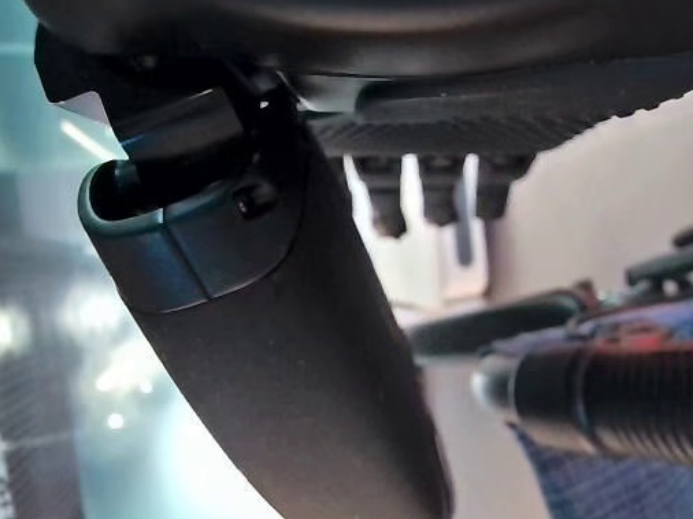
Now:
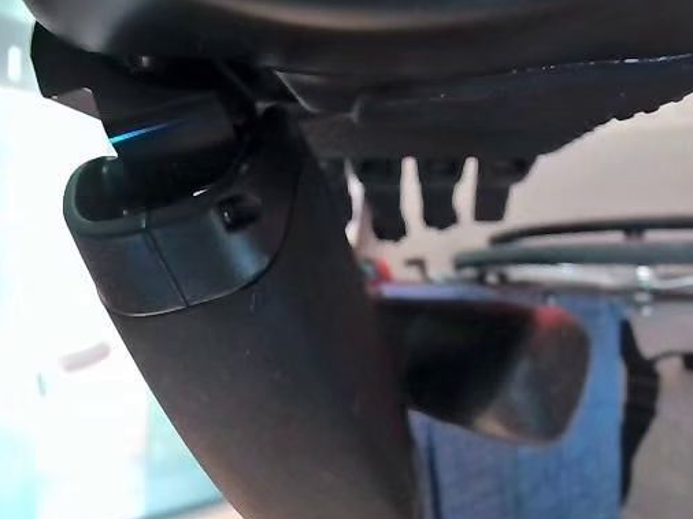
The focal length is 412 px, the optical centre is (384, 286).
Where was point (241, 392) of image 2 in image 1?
on the gripper
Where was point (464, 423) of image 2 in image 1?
moved
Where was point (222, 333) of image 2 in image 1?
on the gripper
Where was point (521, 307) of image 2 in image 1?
moved
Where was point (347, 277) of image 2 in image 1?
on the gripper
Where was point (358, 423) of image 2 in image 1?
on the gripper
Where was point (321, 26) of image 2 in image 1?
on the gripper
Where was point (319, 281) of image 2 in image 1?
on the gripper
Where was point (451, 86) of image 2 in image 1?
on the gripper
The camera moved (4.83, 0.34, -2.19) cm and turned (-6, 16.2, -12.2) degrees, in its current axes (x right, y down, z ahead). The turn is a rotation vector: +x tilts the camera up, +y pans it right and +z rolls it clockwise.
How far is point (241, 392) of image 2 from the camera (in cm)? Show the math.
Same point in image 1: it moves with the camera, so can't triangulate
Depth by eye ≈ 6.8 cm
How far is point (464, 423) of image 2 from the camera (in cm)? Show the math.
Same point in image 1: it moved, so can't triangulate
Depth by eye ≈ 9.3 cm
